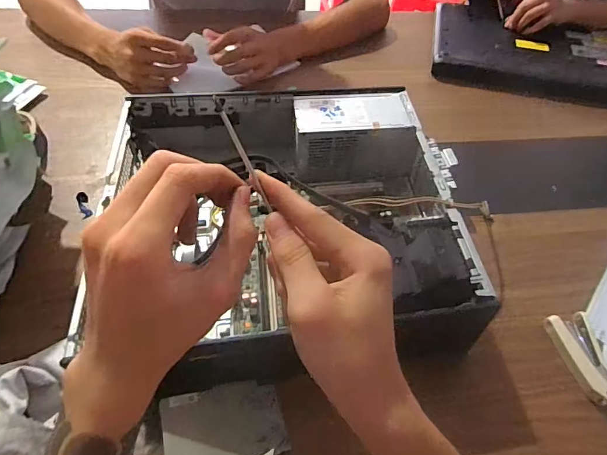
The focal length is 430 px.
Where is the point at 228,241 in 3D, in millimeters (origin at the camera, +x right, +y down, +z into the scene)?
(-39, 7, 239)

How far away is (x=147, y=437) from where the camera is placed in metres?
0.39

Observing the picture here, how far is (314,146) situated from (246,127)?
100 millimetres

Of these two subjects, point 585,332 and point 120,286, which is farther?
point 585,332

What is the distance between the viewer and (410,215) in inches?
21.92

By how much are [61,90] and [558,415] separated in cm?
81.6

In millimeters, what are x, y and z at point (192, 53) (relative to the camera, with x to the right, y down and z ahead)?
(-176, -284, 706)

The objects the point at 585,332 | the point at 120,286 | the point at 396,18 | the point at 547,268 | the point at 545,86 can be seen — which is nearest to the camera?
the point at 120,286

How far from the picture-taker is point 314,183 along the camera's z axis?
1.925 ft

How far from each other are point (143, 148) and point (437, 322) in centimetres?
42.3

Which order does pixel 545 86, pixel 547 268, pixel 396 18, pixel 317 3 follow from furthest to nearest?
pixel 317 3 → pixel 396 18 → pixel 545 86 → pixel 547 268

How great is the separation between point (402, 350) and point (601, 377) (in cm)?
20.6

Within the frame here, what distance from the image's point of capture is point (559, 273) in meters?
0.58

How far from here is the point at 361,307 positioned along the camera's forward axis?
23.0 cm

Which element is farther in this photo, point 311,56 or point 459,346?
point 311,56

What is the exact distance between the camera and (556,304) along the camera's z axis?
0.50 meters

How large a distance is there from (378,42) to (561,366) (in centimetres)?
67.8

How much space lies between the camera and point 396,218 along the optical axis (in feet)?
1.82

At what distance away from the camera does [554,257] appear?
0.59 m

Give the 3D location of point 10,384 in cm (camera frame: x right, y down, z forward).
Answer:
(-24.6, 13.1, 40.2)

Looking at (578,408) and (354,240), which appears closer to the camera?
(354,240)

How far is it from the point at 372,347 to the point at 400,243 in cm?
23.3

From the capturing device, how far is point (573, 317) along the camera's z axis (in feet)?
1.58
